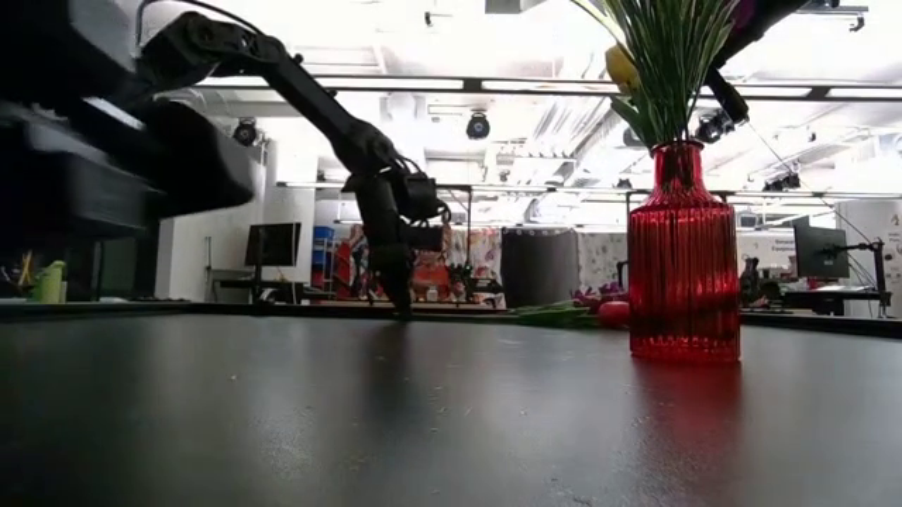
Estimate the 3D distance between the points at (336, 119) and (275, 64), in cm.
10.0
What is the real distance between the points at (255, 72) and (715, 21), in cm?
54.6
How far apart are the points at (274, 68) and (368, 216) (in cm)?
22.5
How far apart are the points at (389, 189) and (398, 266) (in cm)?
12.1
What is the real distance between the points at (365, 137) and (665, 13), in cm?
39.9
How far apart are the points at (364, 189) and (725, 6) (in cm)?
48.7
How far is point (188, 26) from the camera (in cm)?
49.3
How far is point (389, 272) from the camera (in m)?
0.65
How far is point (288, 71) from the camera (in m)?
0.59
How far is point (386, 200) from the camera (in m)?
0.67
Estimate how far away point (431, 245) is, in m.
0.67
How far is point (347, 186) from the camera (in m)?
0.66
